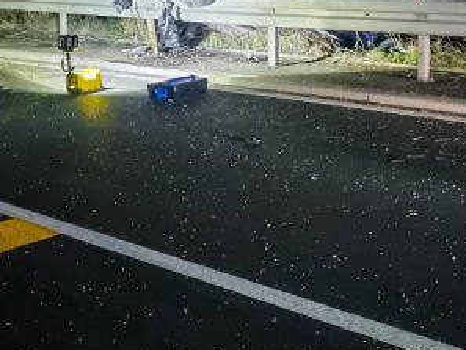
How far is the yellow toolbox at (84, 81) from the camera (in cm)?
958.6
